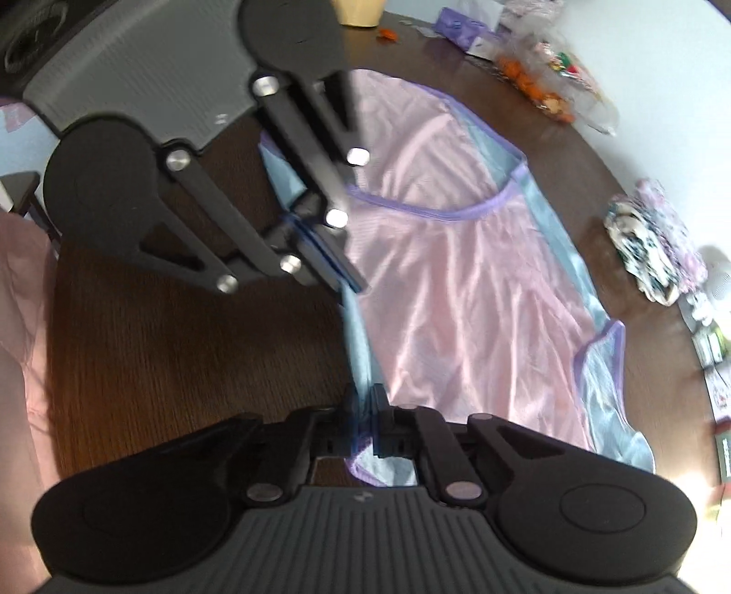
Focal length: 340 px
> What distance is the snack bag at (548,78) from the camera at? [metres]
0.439 m
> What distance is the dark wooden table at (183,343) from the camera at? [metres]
0.163 m
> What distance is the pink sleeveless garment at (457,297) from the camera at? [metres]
0.224 m
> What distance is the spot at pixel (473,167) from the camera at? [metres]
0.306 m
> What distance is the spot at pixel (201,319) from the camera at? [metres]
0.172 m
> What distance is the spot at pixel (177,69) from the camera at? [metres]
0.077 m
